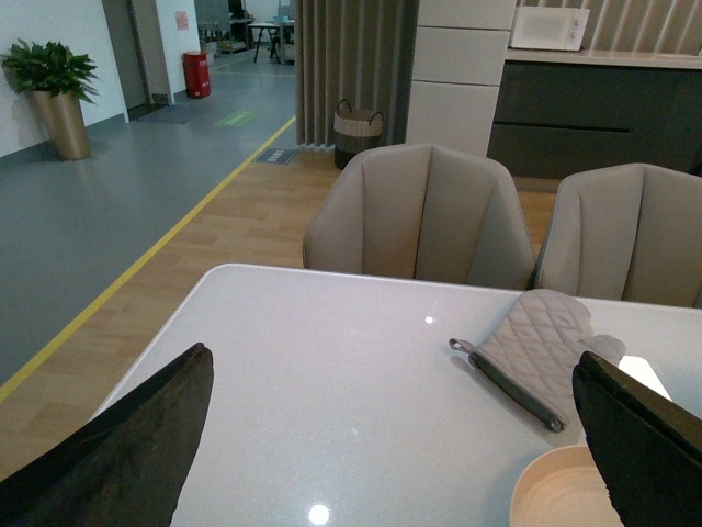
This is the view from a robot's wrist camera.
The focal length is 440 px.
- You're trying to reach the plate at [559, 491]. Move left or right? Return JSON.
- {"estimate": "right"}
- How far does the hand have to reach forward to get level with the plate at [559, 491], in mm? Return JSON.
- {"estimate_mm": 184}
